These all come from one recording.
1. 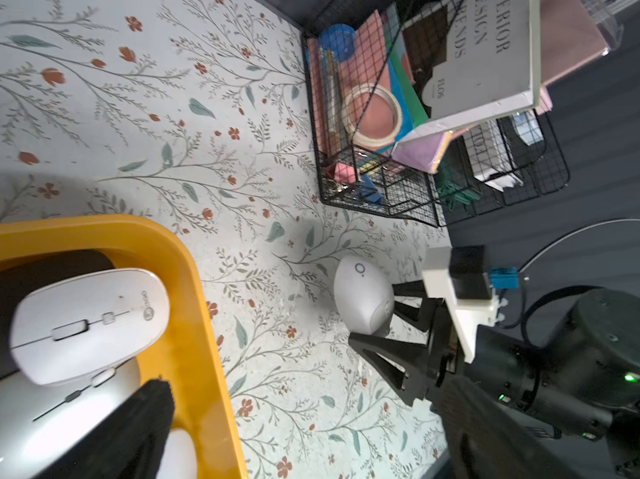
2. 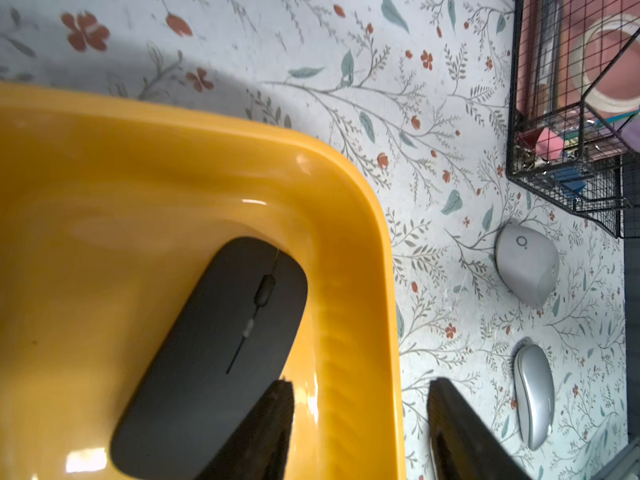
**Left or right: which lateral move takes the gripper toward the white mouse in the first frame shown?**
left

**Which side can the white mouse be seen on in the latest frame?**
right

